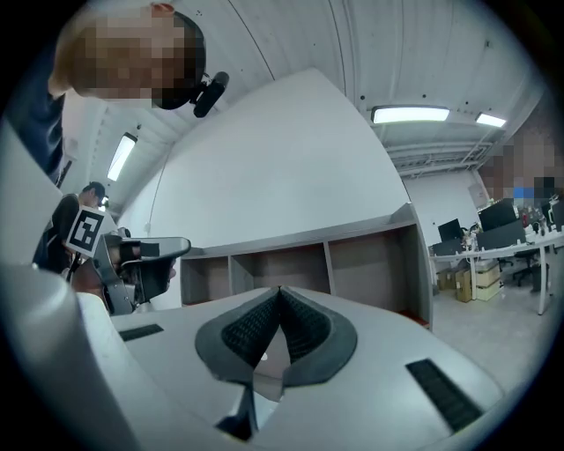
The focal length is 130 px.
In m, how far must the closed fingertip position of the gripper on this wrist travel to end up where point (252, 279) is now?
0.453

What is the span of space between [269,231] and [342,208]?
0.979ft

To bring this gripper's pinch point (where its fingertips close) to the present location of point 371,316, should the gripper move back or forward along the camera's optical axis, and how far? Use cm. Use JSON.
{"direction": "back", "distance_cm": 4.9}

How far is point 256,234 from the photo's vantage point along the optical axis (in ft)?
1.829

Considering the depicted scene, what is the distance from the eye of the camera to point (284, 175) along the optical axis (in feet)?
1.930

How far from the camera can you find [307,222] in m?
0.495

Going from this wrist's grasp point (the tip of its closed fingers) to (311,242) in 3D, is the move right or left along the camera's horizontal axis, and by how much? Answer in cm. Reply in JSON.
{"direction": "right", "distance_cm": 8.3}

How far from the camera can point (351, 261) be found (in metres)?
0.413

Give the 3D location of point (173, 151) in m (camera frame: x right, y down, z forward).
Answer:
(-1.443, -0.939, 1.332)

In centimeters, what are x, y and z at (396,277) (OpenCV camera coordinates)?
(37.3, 18.0, 34.3)

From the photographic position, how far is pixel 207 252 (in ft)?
2.071

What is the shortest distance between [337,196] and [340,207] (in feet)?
0.147

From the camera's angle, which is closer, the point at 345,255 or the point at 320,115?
the point at 345,255

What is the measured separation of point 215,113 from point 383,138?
253.8cm

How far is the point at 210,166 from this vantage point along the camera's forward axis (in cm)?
83.4

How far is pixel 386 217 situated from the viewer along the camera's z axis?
397 millimetres

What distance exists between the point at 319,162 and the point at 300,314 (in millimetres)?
587

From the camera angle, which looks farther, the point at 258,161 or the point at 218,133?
the point at 218,133

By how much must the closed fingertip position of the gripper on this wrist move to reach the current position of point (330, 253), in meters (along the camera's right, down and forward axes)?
(0.174, 0.055, 0.337)

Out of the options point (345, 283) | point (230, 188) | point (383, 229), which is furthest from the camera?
point (230, 188)

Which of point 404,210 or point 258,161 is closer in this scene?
point 404,210

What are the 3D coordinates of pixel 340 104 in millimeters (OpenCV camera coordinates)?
(344, -705, 602)

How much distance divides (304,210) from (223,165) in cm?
62.6

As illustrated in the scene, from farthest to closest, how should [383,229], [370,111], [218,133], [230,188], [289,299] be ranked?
[370,111] → [218,133] → [230,188] → [383,229] → [289,299]

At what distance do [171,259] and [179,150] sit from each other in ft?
5.747

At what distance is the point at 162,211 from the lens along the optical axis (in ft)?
3.180

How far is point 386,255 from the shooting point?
37.3cm
